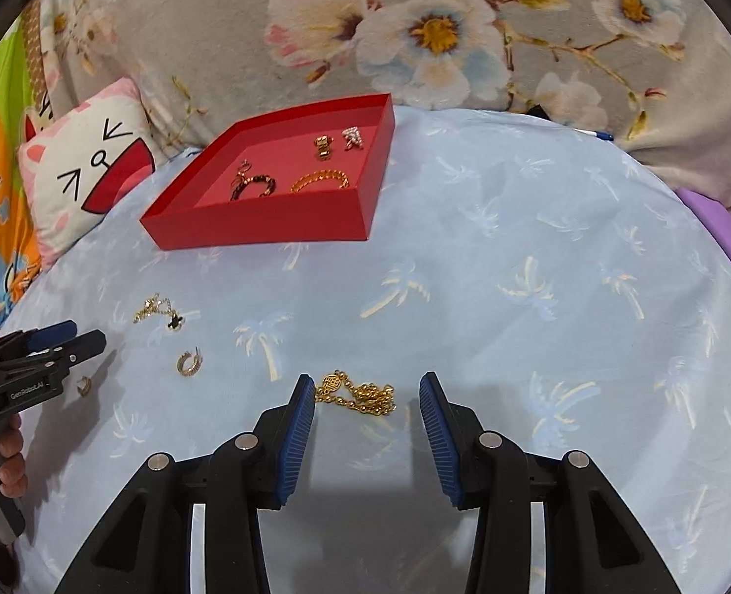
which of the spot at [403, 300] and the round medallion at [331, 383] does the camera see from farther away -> Probably the spot at [403, 300].
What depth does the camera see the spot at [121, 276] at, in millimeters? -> Roughly 269 mm.
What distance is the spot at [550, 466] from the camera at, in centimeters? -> Roughly 6.4 cm from the viewpoint.
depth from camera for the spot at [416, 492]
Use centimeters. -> Roughly 11.0 cm from the viewpoint.
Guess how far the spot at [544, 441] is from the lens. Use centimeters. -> 11.4 cm or so.
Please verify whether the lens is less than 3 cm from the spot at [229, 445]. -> nope
